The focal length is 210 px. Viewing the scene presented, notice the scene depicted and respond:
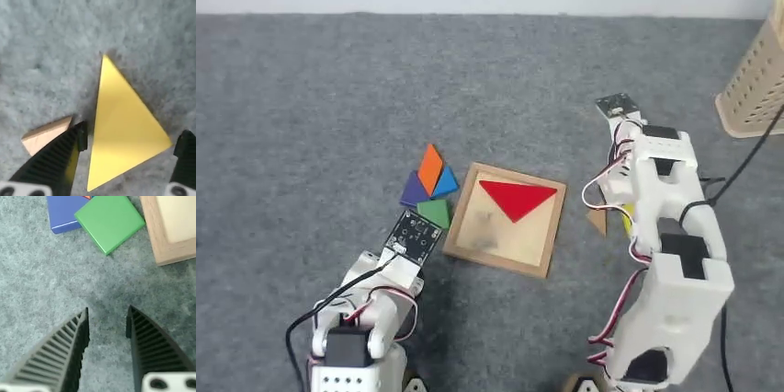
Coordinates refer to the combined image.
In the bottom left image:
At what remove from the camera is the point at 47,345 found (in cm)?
9.8

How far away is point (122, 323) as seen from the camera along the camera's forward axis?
142mm

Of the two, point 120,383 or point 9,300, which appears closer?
point 120,383

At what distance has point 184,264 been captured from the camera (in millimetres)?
135

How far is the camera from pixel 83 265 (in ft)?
0.510

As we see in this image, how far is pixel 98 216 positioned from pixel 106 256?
2.7 centimetres

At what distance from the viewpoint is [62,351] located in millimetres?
97

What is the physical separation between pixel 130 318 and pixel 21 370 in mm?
59

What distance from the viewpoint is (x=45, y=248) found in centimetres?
16.7

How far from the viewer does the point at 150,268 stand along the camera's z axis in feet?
0.463

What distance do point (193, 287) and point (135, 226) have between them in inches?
2.15

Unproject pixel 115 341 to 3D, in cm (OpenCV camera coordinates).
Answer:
(1.2, 3.2, 14.3)

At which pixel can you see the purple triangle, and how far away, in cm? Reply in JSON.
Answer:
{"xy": [62, 207], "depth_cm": 16.1}

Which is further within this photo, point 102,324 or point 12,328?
point 12,328

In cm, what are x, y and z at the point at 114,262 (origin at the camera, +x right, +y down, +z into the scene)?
(1.1, -2.2, 14.9)

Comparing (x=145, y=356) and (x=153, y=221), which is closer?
(x=145, y=356)

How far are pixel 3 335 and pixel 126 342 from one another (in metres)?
0.095

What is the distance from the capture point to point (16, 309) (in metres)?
0.170
